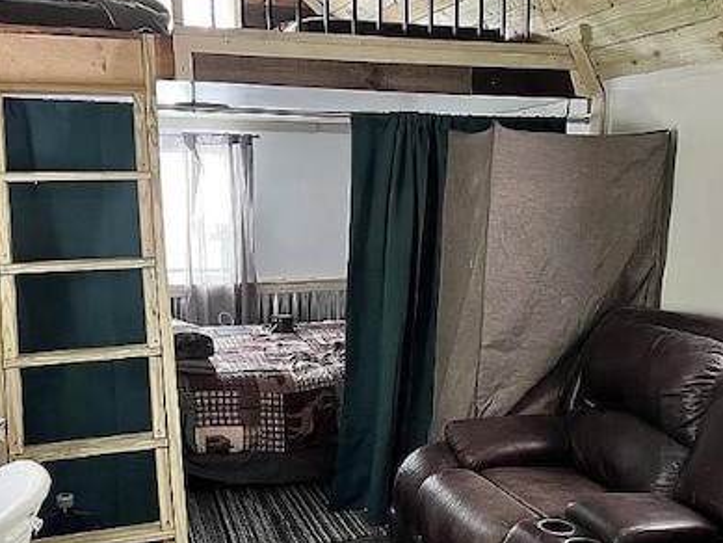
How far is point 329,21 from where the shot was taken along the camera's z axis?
3726 millimetres

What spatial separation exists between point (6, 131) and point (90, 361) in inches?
33.5

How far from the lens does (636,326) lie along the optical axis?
3381 mm

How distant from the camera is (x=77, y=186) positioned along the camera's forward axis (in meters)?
3.36

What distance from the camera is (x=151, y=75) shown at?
10.4 feet

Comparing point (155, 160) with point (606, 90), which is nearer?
point (155, 160)

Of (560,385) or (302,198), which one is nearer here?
(560,385)

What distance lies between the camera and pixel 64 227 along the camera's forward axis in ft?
11.1

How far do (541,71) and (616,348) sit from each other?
4.27 ft

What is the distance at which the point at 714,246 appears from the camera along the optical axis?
3439 millimetres

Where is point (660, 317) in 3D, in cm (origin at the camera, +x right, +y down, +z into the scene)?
(115, 17, 342)

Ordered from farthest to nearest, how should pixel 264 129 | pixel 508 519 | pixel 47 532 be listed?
pixel 264 129
pixel 47 532
pixel 508 519

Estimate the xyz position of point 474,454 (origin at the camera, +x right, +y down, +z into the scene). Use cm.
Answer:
(41, 67, 327)

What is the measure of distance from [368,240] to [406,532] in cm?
127

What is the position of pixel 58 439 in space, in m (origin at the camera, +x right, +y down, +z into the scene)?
(-1.14, 0.64, 3.49)

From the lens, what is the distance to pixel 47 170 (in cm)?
333

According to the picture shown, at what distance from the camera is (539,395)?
364 cm

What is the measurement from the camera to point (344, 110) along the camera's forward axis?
4108 millimetres

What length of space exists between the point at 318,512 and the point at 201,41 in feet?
7.00

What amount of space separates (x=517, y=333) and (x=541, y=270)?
10.6 inches

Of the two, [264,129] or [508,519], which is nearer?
[508,519]

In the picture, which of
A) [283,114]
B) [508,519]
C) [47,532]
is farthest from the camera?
[283,114]

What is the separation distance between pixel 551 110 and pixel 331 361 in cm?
176
